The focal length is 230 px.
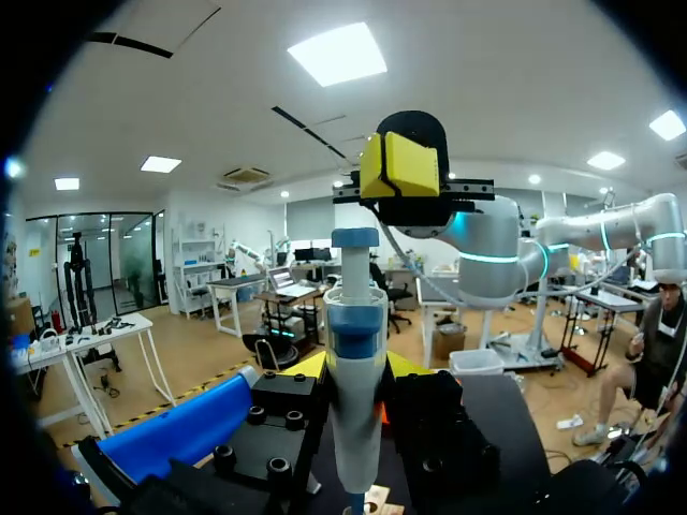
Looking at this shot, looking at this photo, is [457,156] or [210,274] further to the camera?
[210,274]

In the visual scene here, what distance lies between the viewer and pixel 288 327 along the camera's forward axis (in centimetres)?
254.0

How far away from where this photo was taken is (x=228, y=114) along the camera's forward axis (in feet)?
5.557

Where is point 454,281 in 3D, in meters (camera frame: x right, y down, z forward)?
(1.135, 0.151, 2.410)

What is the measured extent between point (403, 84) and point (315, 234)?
471.4cm

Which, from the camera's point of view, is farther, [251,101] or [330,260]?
[330,260]

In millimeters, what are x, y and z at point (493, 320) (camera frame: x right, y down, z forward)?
(2176, 815, 3038)

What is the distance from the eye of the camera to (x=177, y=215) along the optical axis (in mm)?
3538

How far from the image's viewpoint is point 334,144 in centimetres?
285.5

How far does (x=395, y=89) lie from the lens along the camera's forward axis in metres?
1.604

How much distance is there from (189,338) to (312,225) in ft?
13.708

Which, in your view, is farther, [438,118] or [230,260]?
[230,260]

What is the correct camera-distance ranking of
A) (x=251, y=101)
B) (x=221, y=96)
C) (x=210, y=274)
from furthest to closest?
(x=210, y=274) > (x=251, y=101) > (x=221, y=96)

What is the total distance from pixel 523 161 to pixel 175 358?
5823mm

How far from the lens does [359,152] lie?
10.565 feet

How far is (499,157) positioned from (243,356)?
4.632 metres

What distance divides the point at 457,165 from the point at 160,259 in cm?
684.5

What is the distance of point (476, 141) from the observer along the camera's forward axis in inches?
97.53

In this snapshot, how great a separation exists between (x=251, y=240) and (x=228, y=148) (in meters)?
3.121

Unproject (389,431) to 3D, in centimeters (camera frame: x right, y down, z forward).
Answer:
(8.3, 38.9, 43.6)

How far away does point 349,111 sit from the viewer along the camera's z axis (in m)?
2.016

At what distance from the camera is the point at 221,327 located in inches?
116.31

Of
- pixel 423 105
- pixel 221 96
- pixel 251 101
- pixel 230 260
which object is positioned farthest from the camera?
pixel 230 260
